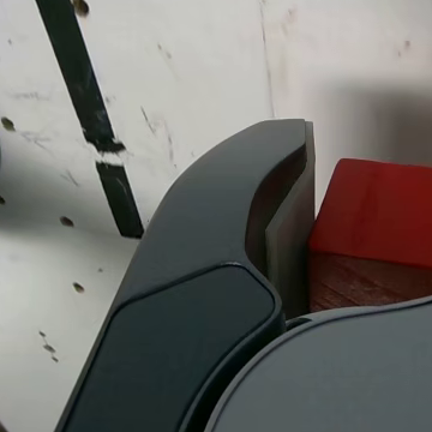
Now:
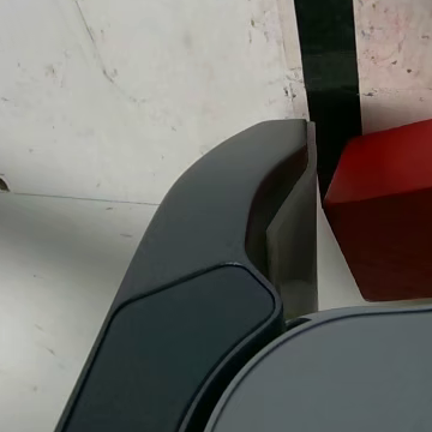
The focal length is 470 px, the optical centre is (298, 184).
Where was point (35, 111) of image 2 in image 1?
hidden
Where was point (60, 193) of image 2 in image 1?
hidden
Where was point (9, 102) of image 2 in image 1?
hidden
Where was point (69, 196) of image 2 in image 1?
hidden
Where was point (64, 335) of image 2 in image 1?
hidden
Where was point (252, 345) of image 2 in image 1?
on the gripper
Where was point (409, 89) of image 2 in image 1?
out of view
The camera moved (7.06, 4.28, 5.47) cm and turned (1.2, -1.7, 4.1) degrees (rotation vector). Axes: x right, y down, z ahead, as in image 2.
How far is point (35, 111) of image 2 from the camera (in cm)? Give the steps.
Same point in image 1: hidden, so can't triangulate
Estimated depth ≈ 19.2 cm
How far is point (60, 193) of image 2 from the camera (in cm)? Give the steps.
Same point in image 1: hidden, so can't triangulate
Estimated depth ≈ 21.9 cm
